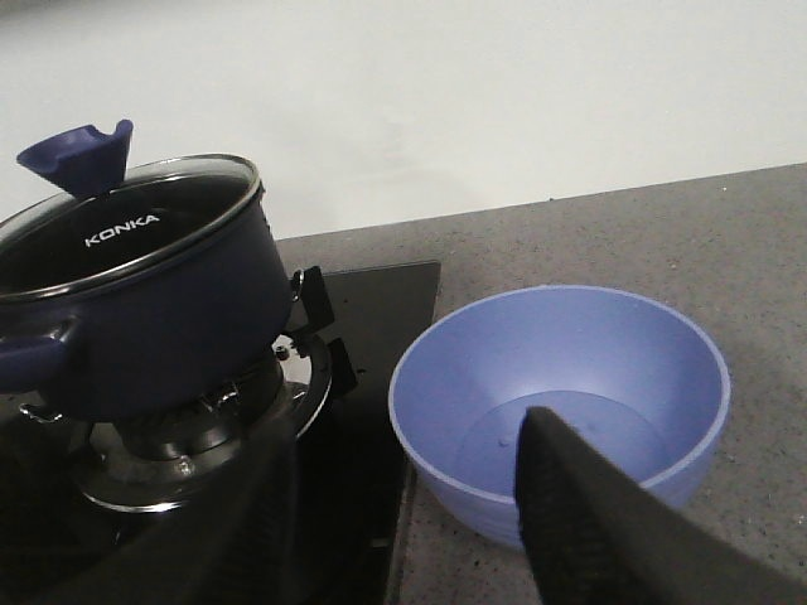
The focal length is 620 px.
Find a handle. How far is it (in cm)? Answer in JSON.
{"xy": [82, 160], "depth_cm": 34.3}
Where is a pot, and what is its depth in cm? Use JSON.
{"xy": [144, 282], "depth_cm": 29.9}
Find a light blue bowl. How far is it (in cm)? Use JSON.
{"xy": [609, 358], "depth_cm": 34.8}
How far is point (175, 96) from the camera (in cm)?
59.1
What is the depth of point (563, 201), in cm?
60.1
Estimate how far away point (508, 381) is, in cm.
36.4
